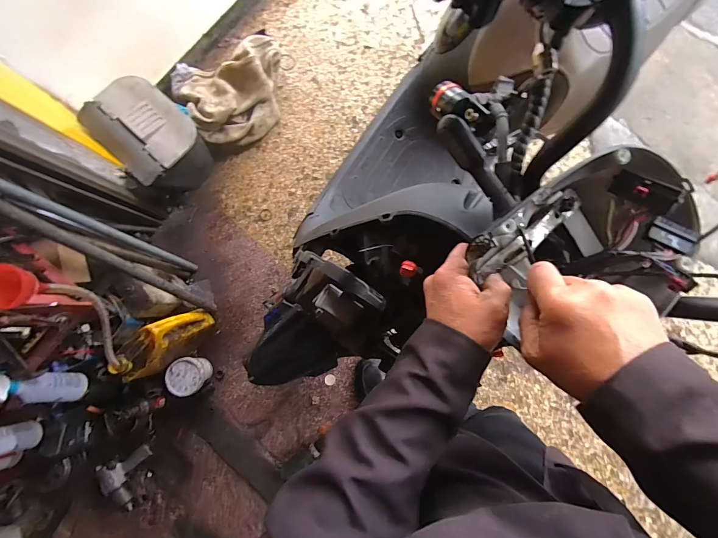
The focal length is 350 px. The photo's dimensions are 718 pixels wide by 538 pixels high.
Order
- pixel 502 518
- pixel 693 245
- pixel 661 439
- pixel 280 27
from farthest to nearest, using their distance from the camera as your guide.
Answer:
1. pixel 280 27
2. pixel 693 245
3. pixel 502 518
4. pixel 661 439

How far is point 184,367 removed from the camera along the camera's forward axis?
115.2cm

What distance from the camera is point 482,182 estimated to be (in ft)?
1.021

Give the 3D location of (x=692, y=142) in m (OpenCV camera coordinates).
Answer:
(1.283, -0.487, 1.335)

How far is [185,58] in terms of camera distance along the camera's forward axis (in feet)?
4.642

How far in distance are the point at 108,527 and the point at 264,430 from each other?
66.0 cm

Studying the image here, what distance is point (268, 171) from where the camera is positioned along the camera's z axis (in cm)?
134.9

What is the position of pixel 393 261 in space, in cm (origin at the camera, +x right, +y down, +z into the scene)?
(4.4, -1.0, 44.4)

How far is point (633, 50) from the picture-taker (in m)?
0.251

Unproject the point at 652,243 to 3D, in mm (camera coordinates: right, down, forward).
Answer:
(265, -23, 313)

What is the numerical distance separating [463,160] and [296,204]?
1083mm

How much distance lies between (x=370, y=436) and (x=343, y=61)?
4.898 ft

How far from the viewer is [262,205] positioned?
4.392 ft

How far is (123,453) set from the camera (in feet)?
3.926

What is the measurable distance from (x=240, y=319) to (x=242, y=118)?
761 mm

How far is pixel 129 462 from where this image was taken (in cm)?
118.1

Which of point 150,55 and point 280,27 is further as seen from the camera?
point 150,55

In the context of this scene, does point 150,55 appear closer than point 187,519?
No

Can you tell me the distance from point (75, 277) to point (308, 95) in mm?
1039

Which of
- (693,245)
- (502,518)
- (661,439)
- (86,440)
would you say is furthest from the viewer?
(86,440)

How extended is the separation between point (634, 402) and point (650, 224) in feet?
0.598

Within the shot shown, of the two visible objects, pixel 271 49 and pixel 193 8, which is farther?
pixel 193 8

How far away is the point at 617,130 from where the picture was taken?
130.8cm
